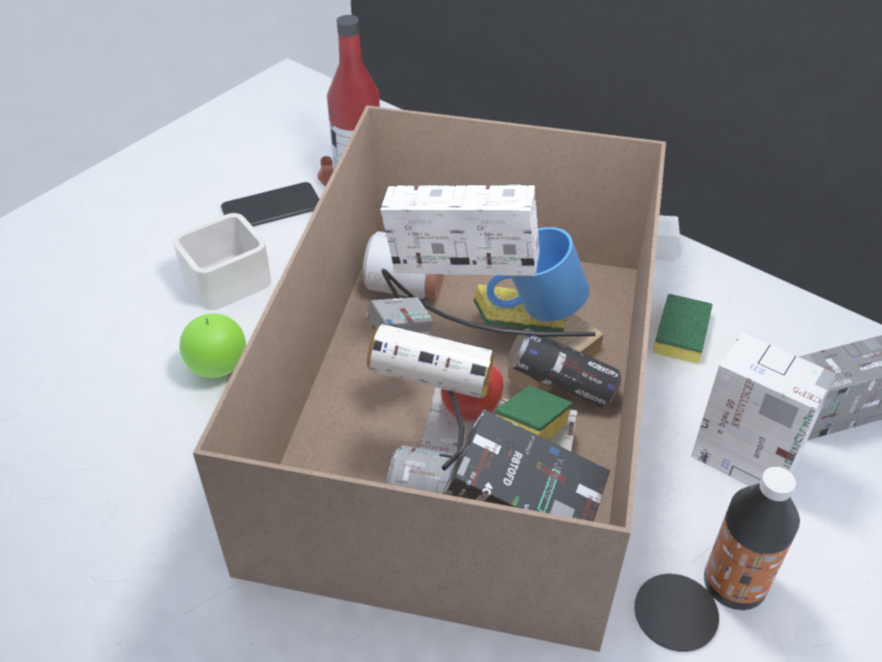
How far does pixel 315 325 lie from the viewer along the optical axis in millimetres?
1190

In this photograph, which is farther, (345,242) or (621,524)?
(345,242)

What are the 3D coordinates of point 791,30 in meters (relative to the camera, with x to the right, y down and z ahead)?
(0.499, -0.427, 1.354)

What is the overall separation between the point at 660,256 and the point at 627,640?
1.998 feet

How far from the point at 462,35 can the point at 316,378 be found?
0.828m

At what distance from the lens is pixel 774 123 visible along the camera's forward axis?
4.765 feet

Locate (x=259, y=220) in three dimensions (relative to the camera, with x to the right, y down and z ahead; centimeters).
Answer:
(-27.7, -16.9, 144.8)

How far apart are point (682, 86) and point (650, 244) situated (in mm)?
499

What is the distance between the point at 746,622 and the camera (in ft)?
3.258

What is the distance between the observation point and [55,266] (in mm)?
1386

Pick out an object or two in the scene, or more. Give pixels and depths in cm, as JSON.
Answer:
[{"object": "mug", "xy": [551, 285], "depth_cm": 114.2}]

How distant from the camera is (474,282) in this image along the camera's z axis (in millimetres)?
1358

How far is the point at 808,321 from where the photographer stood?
4.291 feet

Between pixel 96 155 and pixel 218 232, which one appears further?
pixel 96 155

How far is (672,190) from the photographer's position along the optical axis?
165.0cm

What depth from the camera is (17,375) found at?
1235 millimetres

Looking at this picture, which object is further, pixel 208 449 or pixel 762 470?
pixel 762 470

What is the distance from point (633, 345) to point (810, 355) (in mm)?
210
